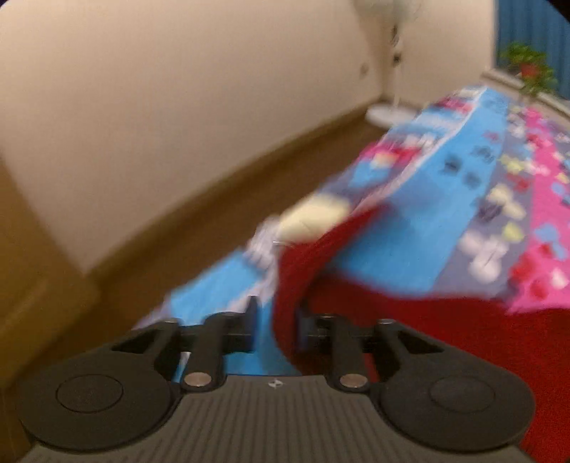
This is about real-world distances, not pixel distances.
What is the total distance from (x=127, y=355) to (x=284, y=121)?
134.7 cm

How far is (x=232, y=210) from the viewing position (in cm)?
113.5

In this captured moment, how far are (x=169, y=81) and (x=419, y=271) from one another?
978mm

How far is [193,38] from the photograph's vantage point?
74.9 cm

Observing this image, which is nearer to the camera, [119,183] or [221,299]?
[221,299]

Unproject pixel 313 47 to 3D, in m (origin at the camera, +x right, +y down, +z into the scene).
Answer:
(0.191, -0.986, 1.112)

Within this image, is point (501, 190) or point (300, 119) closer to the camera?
point (501, 190)

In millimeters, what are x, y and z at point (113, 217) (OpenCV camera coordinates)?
(-640, -82, 900)

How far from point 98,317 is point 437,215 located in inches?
43.83

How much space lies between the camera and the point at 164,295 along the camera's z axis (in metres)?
0.89

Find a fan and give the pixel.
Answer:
[390, 10]

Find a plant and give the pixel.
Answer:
[527,67]

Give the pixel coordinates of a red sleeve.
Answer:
(303, 263)

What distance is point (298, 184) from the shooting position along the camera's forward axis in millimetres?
1203

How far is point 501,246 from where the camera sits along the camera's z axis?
24.5 cm

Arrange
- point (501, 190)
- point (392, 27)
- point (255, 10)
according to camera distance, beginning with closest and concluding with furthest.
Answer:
point (501, 190) < point (255, 10) < point (392, 27)

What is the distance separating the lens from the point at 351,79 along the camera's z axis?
4.573ft

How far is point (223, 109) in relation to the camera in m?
1.00

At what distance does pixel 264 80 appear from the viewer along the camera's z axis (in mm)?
1056

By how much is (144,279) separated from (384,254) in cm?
94.3

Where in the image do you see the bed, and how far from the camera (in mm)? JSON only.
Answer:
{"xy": [420, 228], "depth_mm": 278}
